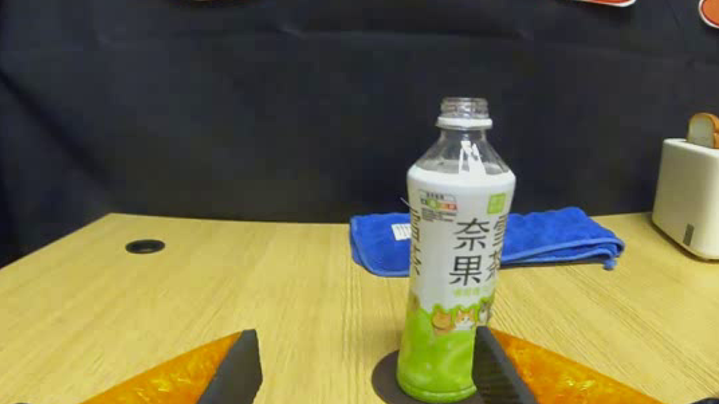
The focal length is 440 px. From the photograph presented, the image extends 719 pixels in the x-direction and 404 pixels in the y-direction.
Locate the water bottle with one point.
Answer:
(456,255)

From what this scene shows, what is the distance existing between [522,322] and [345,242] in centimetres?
29.9

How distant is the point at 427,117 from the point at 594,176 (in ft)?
1.008

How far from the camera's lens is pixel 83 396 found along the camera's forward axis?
0.237m

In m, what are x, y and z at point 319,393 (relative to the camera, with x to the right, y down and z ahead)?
(-0.029, 0.159, 0.283)

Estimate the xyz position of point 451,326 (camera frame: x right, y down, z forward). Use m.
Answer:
(0.053, 0.083, 0.237)

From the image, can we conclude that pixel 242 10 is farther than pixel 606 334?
Yes

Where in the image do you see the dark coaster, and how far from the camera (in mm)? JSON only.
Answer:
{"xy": [389, 383], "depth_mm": 292}

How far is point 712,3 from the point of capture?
477 mm

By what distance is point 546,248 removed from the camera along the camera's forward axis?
1.584 ft

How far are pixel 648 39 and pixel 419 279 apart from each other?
629mm

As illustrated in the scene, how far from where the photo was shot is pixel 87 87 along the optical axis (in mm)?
582

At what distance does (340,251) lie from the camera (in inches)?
22.55

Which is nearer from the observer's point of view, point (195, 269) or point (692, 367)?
point (692, 367)

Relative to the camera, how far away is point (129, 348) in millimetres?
313

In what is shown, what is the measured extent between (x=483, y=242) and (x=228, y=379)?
148mm

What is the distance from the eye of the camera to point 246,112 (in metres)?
0.609

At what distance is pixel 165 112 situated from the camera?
60.6 cm

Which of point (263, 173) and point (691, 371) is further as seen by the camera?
point (263, 173)
